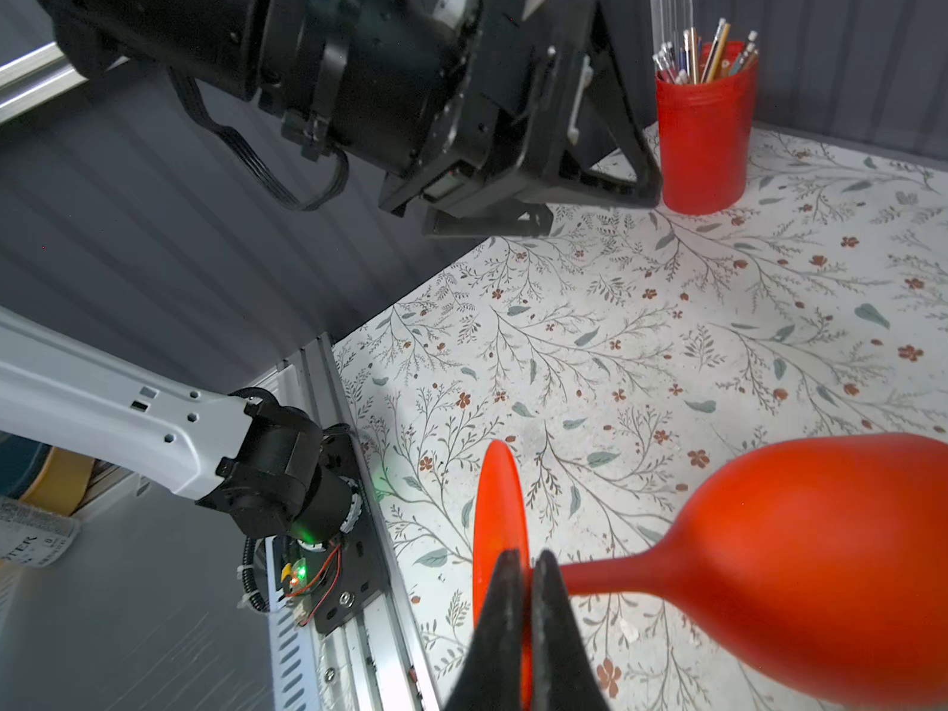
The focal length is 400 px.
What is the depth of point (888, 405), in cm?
32.7
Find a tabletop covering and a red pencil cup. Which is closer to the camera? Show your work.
Tabletop covering: pixel (890, 296), depth ≈ 38.3 cm
Red pencil cup: pixel (702, 114), depth ≈ 44.4 cm
Compare the depths: 38.3 < 44.4
Answer: tabletop covering
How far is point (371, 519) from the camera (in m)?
0.41
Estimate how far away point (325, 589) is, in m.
0.37
